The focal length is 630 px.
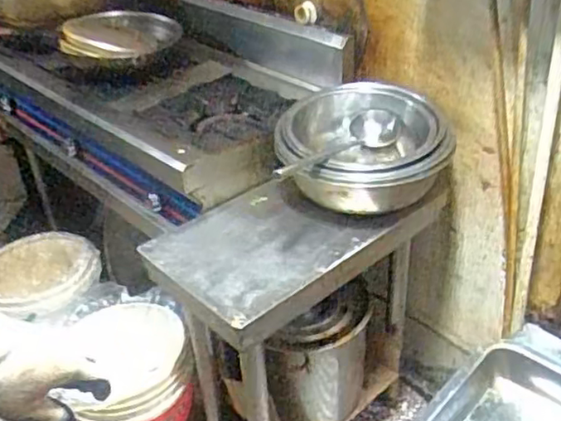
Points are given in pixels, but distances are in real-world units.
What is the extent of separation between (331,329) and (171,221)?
0.427 meters

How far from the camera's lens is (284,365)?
4.256 feet

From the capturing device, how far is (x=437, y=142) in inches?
48.05

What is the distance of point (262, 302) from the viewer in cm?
105.9

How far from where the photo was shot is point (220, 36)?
1751 mm

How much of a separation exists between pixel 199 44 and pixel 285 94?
0.319 m

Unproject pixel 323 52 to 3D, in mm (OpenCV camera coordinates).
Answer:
(108, -394, 1568)

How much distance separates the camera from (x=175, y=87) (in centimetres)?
153.5

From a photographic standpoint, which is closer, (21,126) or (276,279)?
(276,279)

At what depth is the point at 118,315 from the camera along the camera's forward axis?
60.69 inches

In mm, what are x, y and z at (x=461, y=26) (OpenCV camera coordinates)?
(364, -372, 1249)

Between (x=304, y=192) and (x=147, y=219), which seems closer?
(x=304, y=192)

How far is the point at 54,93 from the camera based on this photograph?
1.626m

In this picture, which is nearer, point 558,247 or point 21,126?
point 558,247

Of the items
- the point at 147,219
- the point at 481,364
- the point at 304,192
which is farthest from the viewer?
the point at 147,219

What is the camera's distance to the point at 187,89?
1535 millimetres

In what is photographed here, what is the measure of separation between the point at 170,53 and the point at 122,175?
1.101ft

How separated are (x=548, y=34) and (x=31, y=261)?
4.838ft

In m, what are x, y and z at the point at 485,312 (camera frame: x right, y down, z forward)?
(0.510, 0.255, 1.542)

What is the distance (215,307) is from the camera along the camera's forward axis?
1.064m

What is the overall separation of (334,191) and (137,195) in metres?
0.510

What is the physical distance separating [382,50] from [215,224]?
0.584 metres

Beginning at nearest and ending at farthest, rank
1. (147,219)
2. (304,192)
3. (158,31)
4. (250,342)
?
(250,342)
(304,192)
(147,219)
(158,31)
